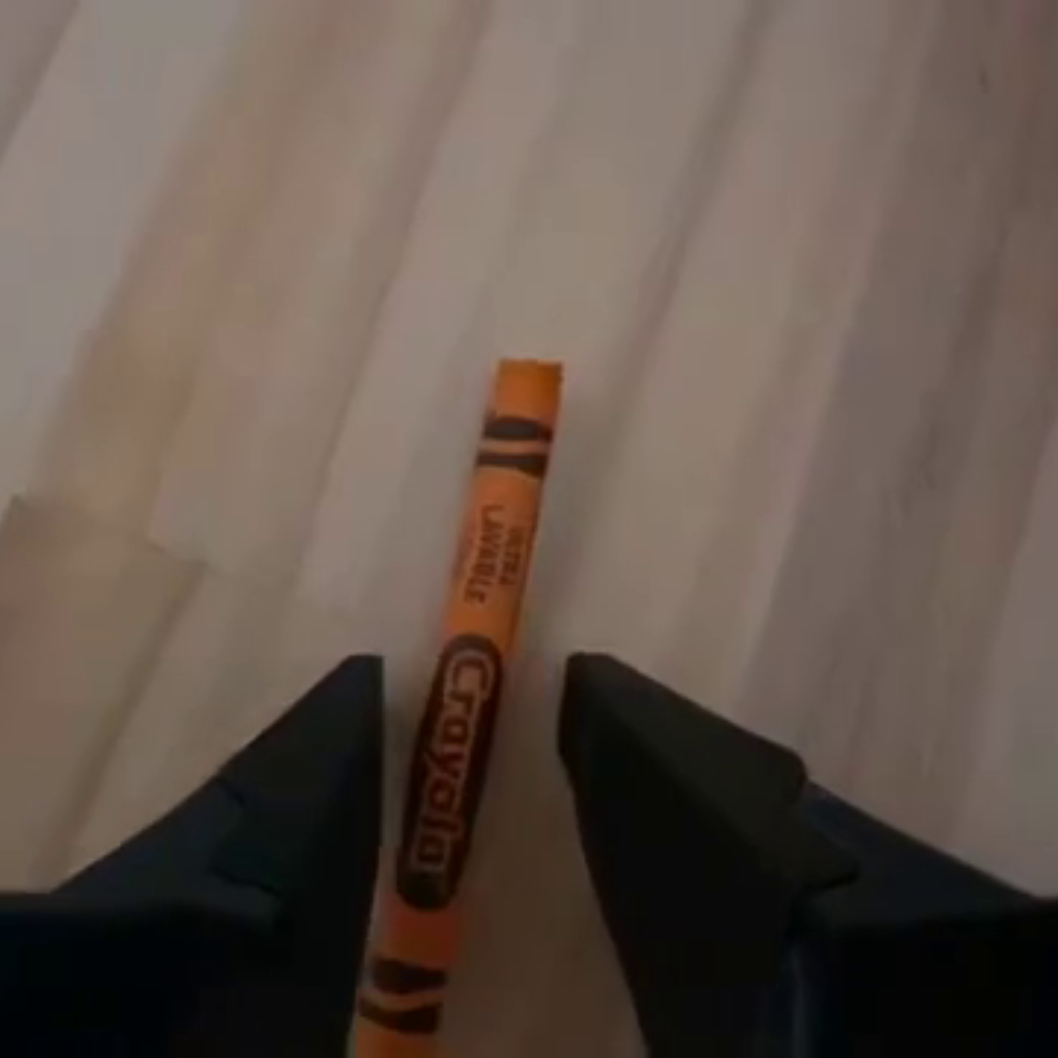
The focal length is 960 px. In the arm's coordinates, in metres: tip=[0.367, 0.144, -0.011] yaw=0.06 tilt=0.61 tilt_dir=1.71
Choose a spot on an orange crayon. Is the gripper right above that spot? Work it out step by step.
Orange crayon: pixel (462, 703)
Spot straight below the gripper: (497, 703)
Gap right in the image ≈ -0.004 m
Gap up in the image ≈ -0.001 m
Image right, in the arm's axes = (cos(yaw), sin(yaw)) = (cos(0.06), sin(0.06)) = (0.998, 0.060)
Image up, in the arm's axes = (-sin(yaw), cos(yaw)) = (-0.060, 0.998)
Move = gap right · image right + gap up · image up = -0.004 · (0.998, 0.060) + (-0.001) · (-0.060, 0.998) = (-0.004, -0.001) m
Goal = tip + move = (0.367, 0.144) + (-0.004, -0.001) = (0.363, 0.143) m
Distance to move = √((-0.004)² + (-0.001)²) = 0.004 m
Lined up (within 0.02 m)? 0.004 < 0.02, so yes
